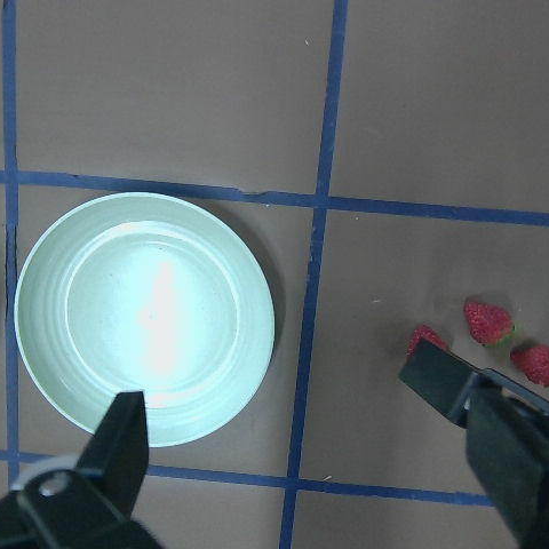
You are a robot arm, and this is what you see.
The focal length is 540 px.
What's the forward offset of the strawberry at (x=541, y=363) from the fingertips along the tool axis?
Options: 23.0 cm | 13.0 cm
23.0 cm
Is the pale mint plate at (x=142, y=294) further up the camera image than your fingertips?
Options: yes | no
yes
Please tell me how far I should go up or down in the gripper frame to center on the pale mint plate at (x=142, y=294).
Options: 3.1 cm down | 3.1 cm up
3.1 cm down
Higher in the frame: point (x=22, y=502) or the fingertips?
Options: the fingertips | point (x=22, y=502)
the fingertips
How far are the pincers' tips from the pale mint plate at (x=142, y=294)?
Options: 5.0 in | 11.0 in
11.0 in
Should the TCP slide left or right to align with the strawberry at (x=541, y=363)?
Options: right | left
right
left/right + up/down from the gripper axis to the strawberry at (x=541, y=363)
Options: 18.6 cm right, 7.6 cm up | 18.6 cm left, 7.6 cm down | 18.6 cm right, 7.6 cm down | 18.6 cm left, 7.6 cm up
18.6 cm right, 7.6 cm down
